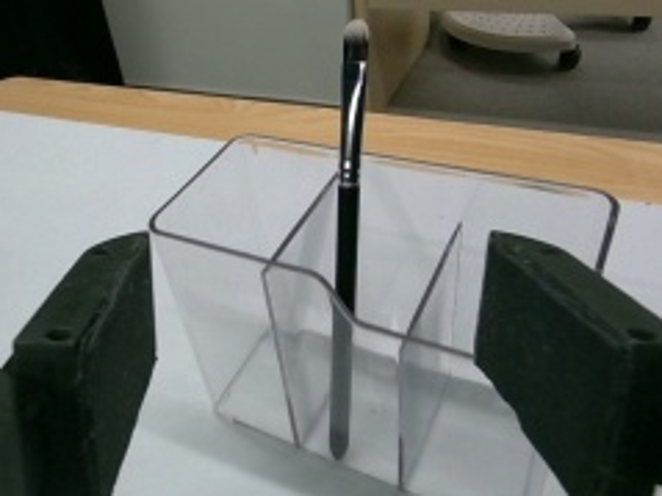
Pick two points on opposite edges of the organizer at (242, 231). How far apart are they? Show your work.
True span: about 11.2 cm
Edges: (319, 456), (398, 161)
Apparent span = sqrt((398 - 319)^2 + (456 - 161)^2) = 305 px
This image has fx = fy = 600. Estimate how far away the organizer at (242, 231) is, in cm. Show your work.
Distance from the camera = focal length * true span / apparent span = 600 * 11.2 / 305 = 22.0 cm
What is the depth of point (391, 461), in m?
0.204
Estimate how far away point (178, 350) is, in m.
0.282
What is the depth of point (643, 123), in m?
1.414
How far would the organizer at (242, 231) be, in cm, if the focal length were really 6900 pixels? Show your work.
Distance from the camera = focal length * true span / apparent span = 6900 * 11.2 / 305 = 253.4 cm
